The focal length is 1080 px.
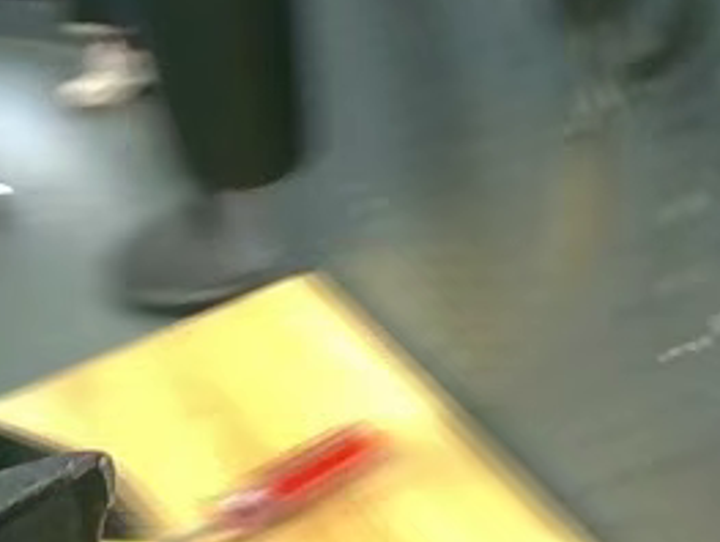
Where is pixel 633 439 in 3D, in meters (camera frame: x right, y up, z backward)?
(0.107, -0.066, -0.419)

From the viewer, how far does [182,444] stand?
549 mm

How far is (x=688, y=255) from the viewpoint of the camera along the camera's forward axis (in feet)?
1.100

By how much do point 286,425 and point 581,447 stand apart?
0.161 metres

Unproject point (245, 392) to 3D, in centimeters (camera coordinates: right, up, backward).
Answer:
(-6.2, -6.7, -58.7)

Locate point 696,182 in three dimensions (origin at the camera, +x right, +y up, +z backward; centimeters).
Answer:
(9.8, 2.5, -31.6)

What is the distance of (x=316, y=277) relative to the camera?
2.286 ft

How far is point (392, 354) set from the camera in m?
0.597

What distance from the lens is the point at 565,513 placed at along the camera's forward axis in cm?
46.7

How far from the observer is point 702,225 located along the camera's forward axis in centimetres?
32.3

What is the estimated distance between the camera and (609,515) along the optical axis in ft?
1.502

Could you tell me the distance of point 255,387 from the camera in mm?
588

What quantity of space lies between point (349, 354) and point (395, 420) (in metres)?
0.071

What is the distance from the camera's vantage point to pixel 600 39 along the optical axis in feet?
1.081

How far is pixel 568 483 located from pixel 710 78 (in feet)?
0.781
